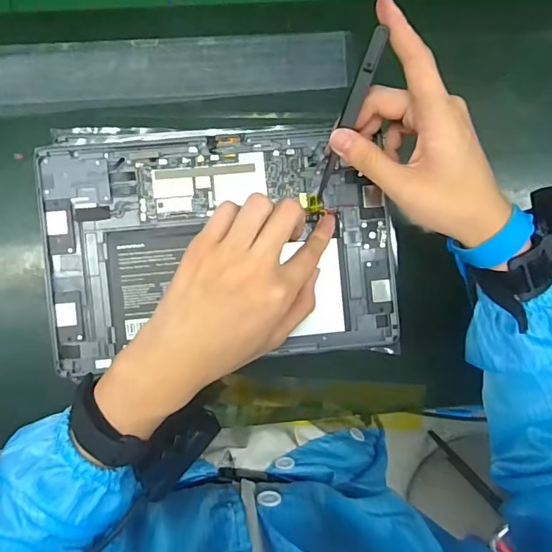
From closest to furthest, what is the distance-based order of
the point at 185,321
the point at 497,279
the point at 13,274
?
the point at 185,321, the point at 497,279, the point at 13,274

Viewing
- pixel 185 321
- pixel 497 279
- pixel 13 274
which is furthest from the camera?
pixel 13 274

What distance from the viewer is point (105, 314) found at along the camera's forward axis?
13.43 inches

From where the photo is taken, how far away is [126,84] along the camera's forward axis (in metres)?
0.421

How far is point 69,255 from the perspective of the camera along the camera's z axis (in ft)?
1.110

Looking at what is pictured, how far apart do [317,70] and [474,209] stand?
0.214 m

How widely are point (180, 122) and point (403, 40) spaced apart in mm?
224

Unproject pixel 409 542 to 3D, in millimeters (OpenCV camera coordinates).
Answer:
(88, 175, 303)

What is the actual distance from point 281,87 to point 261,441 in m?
0.359

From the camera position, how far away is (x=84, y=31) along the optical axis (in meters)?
0.433

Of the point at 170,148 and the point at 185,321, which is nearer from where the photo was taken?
the point at 185,321

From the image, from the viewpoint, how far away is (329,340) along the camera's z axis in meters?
0.349

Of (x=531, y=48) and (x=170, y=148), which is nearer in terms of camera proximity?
(x=170, y=148)

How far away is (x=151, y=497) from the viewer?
33.0 centimetres

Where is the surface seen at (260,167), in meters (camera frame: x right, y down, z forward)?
(-0.012, -0.081, 0.344)

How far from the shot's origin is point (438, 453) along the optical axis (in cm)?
114.9

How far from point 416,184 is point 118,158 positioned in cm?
21.2

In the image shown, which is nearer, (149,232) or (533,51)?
(149,232)

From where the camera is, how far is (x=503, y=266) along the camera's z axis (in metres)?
0.320

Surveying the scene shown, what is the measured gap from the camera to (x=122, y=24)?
1.436 feet

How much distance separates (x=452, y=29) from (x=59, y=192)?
0.377 m

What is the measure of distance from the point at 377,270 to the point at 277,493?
0.680ft

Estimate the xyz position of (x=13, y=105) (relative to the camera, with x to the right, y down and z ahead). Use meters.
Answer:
(-0.236, -0.153, 0.415)
